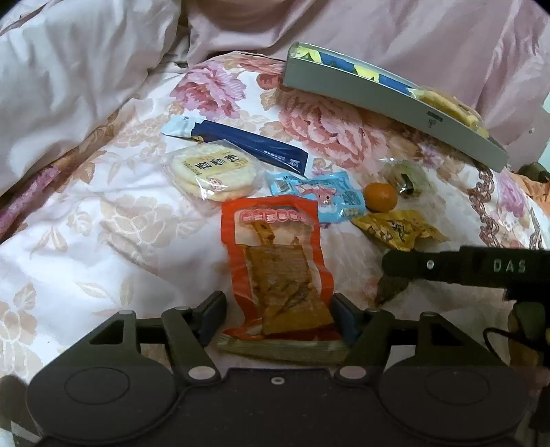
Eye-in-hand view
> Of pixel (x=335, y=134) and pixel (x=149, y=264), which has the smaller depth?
pixel (x=149, y=264)
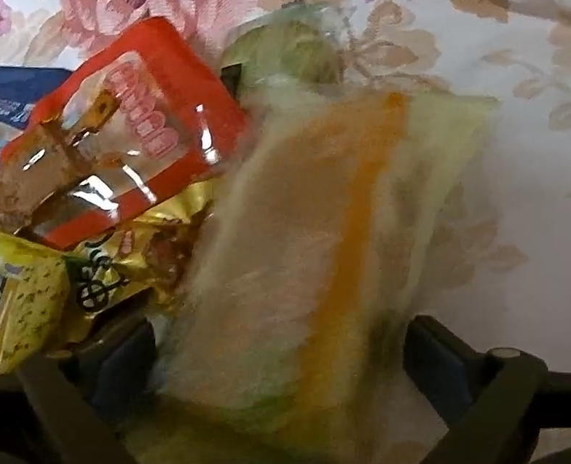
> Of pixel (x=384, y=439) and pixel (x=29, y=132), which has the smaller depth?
pixel (x=384, y=439)
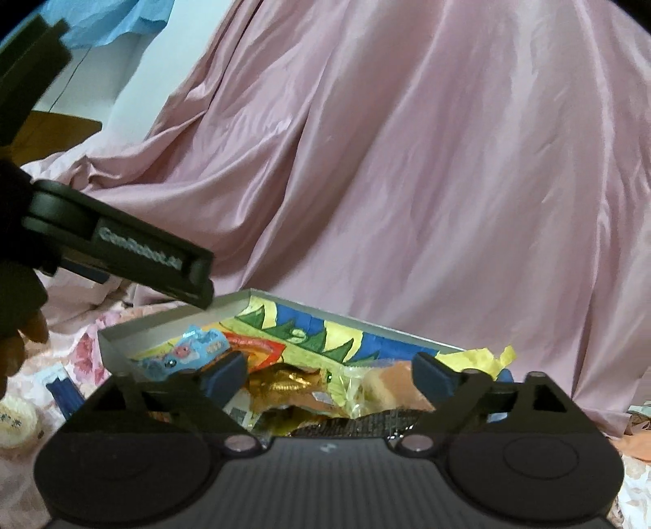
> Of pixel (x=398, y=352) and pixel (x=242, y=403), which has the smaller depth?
pixel (x=242, y=403)
